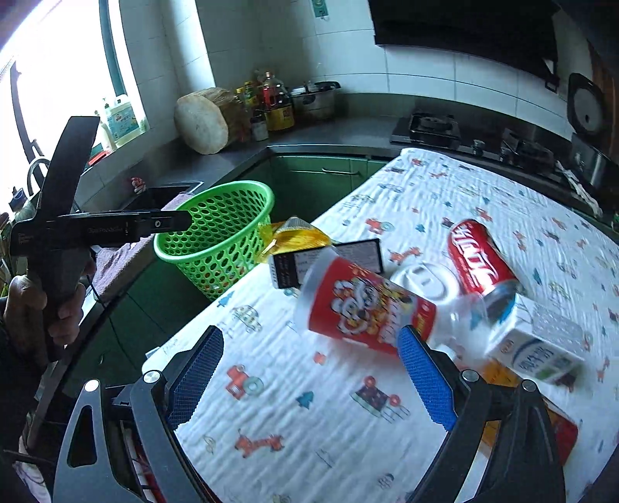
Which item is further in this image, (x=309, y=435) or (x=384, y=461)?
(x=309, y=435)

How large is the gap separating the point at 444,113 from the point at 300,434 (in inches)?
48.97

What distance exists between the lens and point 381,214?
37.3 centimetres

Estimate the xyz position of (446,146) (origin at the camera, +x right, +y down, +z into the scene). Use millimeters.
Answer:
(454, -385, 620)

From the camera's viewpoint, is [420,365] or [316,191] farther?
[316,191]

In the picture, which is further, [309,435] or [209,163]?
[209,163]

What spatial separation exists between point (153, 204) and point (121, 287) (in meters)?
0.546

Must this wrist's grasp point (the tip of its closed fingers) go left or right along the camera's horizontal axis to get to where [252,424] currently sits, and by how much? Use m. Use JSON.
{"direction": "left", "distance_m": 0.055}

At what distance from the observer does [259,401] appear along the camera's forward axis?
20.1 cm

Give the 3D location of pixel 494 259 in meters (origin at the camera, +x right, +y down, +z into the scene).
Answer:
(0.191, -0.004, 0.191)

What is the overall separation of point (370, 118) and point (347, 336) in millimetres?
1067

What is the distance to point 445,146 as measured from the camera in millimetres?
621

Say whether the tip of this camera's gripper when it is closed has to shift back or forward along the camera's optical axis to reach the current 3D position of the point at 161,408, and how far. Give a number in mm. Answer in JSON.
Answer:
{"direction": "back", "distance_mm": 72}

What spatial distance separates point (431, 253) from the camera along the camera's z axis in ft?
0.976

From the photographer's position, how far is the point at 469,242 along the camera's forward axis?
22.3cm

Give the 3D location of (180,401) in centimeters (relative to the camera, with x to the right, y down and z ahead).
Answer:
(-4.7, 5.0, 6.7)

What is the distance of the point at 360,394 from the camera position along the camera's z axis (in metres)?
0.193

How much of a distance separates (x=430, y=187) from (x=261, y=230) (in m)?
0.343

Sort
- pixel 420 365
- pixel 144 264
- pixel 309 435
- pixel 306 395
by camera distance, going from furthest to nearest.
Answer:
pixel 144 264
pixel 306 395
pixel 309 435
pixel 420 365

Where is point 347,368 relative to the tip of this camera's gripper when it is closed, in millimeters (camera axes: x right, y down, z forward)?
(37, 66, 85)

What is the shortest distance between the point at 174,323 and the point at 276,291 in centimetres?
47.9

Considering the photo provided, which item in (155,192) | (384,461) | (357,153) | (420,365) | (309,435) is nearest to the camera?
(420,365)

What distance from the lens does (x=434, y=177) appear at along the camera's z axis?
1.462 ft

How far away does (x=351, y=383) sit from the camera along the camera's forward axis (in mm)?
203

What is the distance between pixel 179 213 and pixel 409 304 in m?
0.211

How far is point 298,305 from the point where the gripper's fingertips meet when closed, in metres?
0.063

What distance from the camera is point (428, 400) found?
0.250 ft
